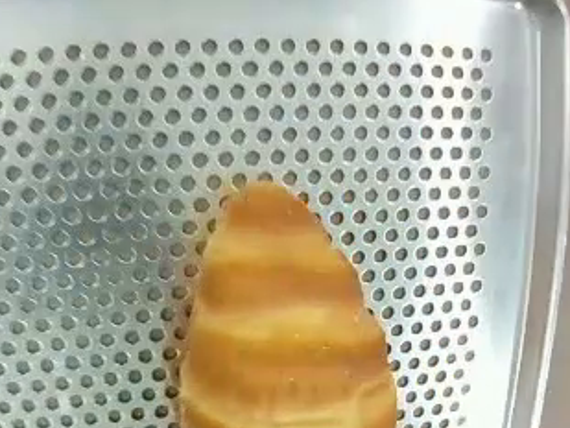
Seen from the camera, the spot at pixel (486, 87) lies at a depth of 22.7 cm.
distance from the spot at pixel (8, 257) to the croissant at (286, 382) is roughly 9.2 cm
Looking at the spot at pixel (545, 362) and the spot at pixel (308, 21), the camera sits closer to the spot at pixel (308, 21).
